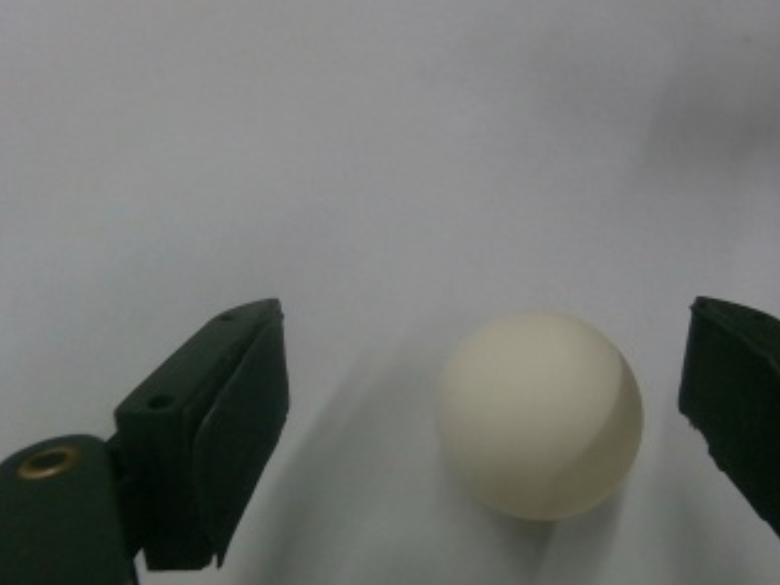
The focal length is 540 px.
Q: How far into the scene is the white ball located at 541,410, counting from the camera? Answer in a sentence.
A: Relative to the camera, the white ball located at 541,410 sits at a depth of 9.8 centimeters.
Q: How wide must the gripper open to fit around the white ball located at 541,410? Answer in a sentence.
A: The estimated width of the white ball located at 541,410 is 4.0 centimeters.
